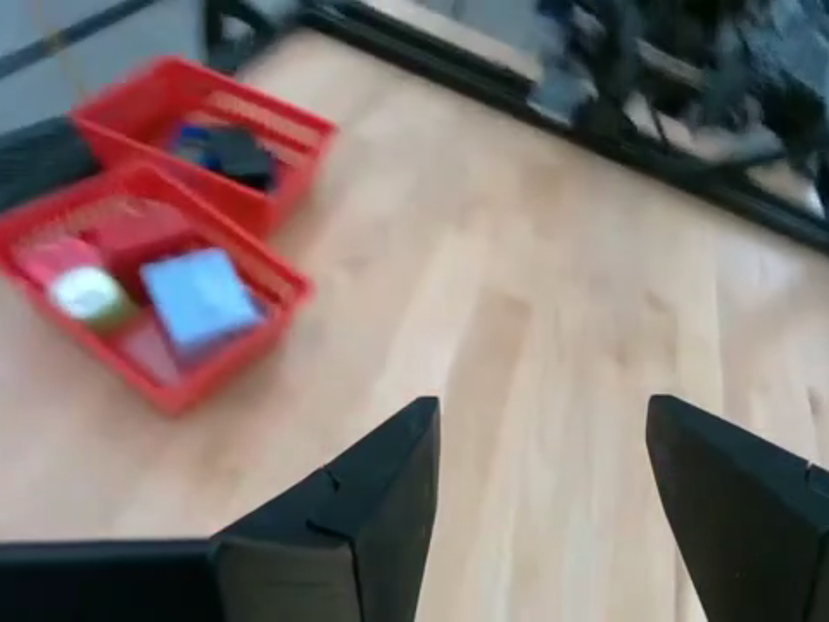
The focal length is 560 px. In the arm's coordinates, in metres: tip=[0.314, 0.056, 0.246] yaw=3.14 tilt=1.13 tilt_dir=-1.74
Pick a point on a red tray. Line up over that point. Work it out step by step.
Red tray: at (192, 384)
Spot straight below the gripper: below the picture
Offset right in the picture ≈ -0.115 m
Offset up in the picture ≈ 0.123 m
Picture right, in the arm's axes = (cos(yaw), sin(yaw)) = (cos(3.14), sin(3.14)) = (-1.000, 0.002)
Picture up, in the arm's axes = (-sin(yaw), cos(yaw)) = (-0.002, -1.000)
Move = offset right · picture right + offset up · picture up = -0.115 · (-1.000, 0.002) + 0.123 · (-0.002, -1.000) = (0.115, -0.123) m
New position = tip + move = (0.314, 0.056) + (0.115, -0.123) = (0.429, -0.067) m
Distance to move = √(0.115² + (-0.123)²) = 0.168 m
Lined up already (within 0.02 m)? 0.168 ≥ 0.02, so no
